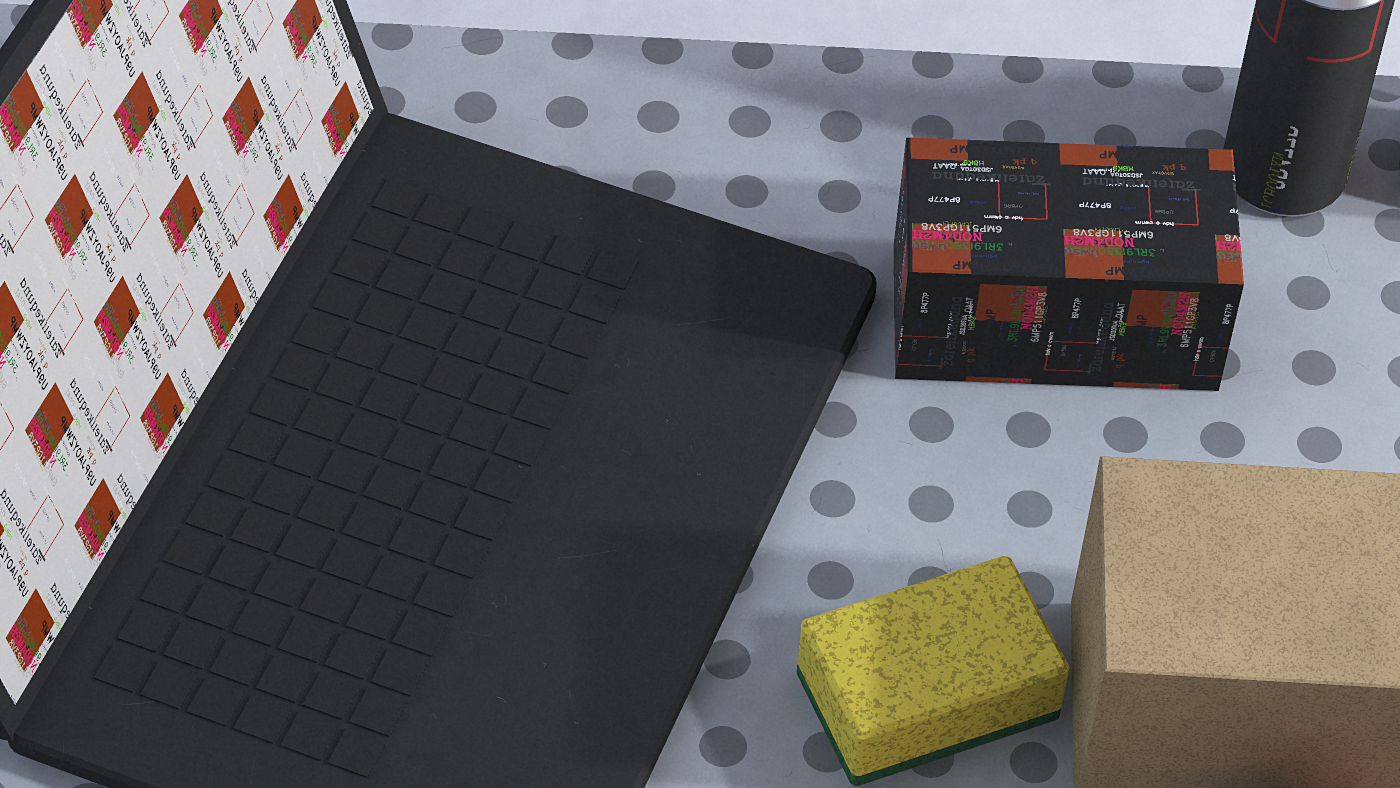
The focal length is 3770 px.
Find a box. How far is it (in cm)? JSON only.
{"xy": [1066, 264], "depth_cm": 145.7}
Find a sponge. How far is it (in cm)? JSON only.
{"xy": [931, 670], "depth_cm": 138.3}
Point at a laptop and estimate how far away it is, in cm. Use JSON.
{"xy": [362, 421], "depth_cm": 147.1}
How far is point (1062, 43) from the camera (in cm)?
258.4
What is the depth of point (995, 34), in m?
2.587
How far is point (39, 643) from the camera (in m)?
1.388
